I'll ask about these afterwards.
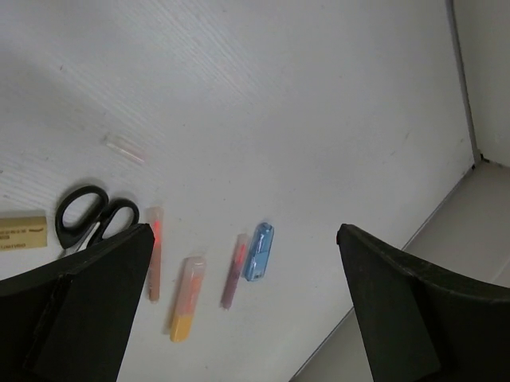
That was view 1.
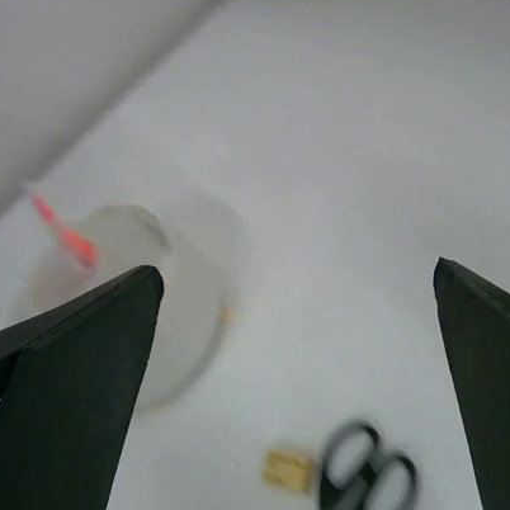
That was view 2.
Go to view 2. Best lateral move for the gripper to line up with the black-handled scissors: right.
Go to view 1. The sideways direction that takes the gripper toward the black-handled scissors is left.
